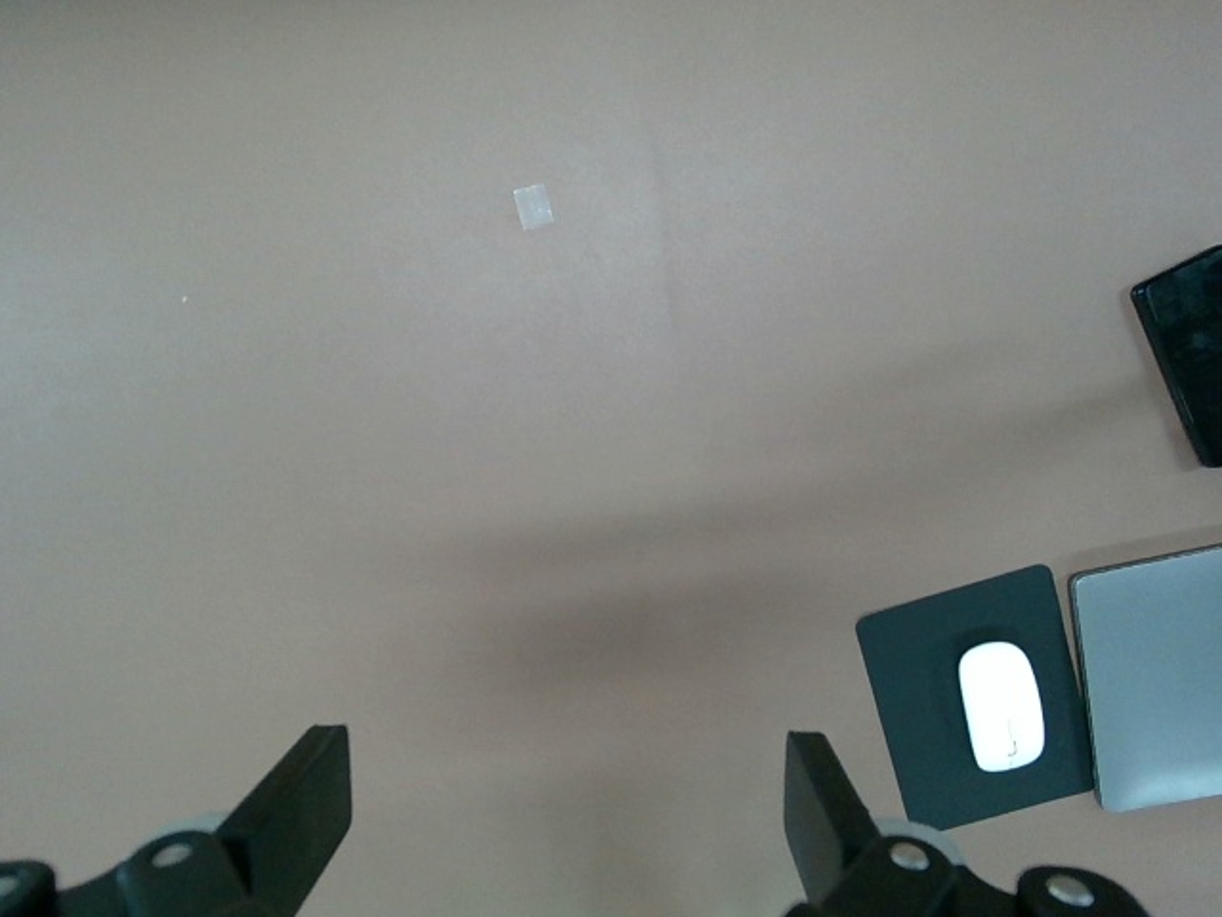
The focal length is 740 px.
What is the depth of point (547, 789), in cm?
62.2
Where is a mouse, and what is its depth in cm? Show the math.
Position in the image: (1003, 705)
Edge pixels: (964, 713), (1039, 698)
Apparent size = √((1039 - 964)² + (713 - 698)²) = 76 px
Actual size ≈ 6.1 cm
Distance = focal length × actual size / apparent size = 740 × 6.1 / 76 = 59.4 cm
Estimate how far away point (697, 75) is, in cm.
53.3
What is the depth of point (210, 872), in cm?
10.3
